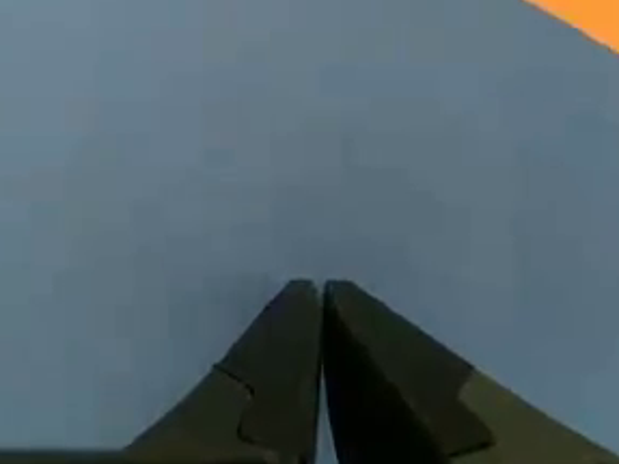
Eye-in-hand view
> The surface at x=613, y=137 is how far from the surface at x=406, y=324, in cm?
Somewhere around 6.8 centimetres.
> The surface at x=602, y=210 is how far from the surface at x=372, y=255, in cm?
Somewhere around 4.2 centimetres.
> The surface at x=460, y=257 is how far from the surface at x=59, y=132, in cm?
Somewhere around 7.3 centimetres.
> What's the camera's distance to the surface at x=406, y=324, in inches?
Somewhere near 3.3 inches.
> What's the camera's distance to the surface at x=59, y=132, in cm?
Roughly 11.8 centimetres.
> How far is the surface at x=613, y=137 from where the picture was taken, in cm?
Roughly 12.8 centimetres from the viewpoint.
